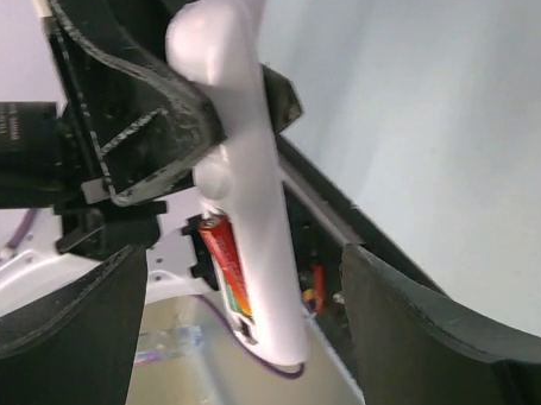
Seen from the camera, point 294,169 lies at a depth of 60.1 cm.
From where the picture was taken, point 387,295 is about 10.1 cm away.
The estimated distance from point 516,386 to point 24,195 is 26.7 cm.
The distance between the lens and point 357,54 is 47.9 cm.
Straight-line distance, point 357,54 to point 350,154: 10.4 cm.
